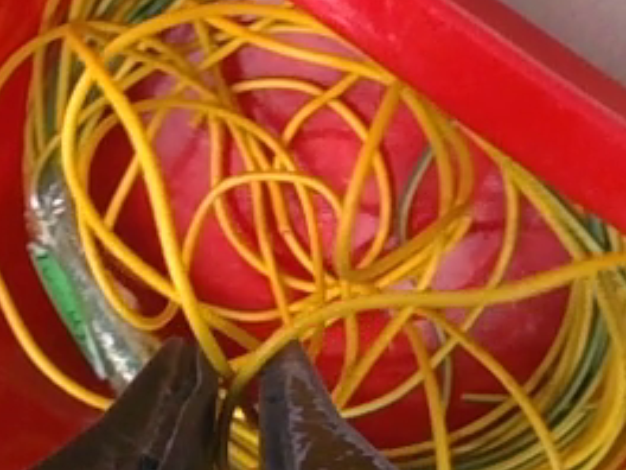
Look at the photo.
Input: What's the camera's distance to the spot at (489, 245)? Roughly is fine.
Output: 8in
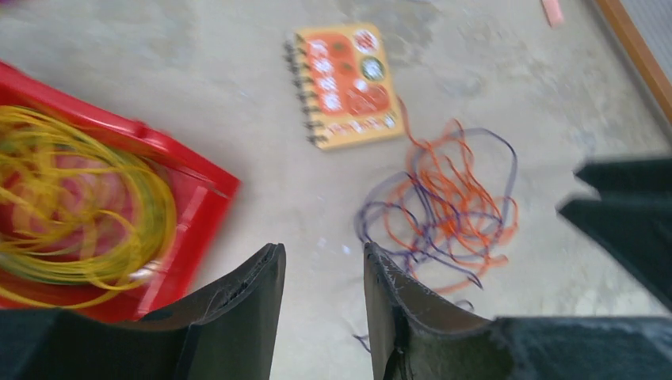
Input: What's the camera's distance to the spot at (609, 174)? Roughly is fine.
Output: 7in
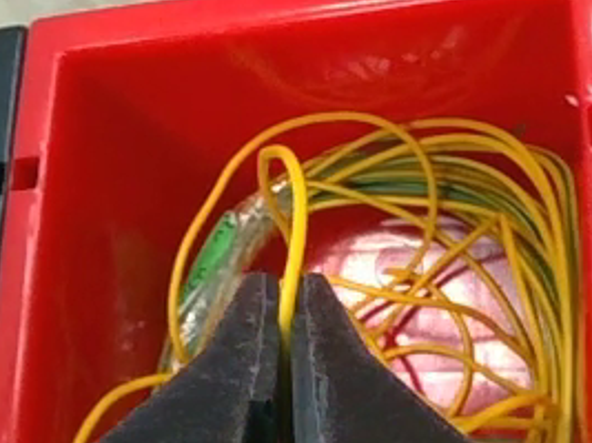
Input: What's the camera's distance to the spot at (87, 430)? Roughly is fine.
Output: 8in
